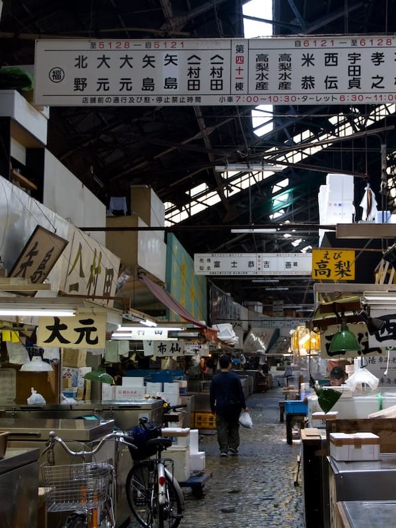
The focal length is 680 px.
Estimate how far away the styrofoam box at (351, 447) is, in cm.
530.5
